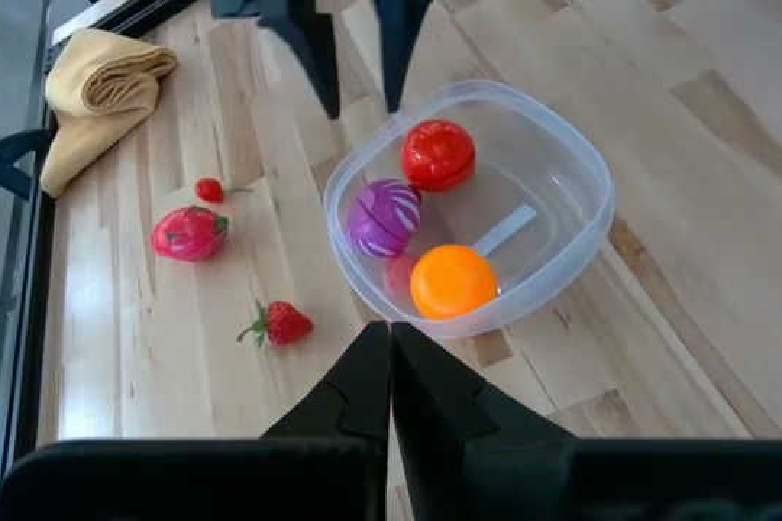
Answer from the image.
How far apart are the jaw tips and the orange ball (mm)?
171 millimeters.
How far does the arm still need to advance before the fingertips are even with the strawberry at pixel (x=284, y=324) (mm)?
209 millimeters.
Lateral offset direction of the red tomato at pixel (x=439, y=151) relative to the TCP: left or right?
Right.
How far off are the gripper fingertips from the purple striped toy onion (mm)?
204 millimeters.
What forward distance along the gripper's pointing direction separates the fingertips from the red tomato at pixel (x=439, y=151) (mm)?
229 millimeters.
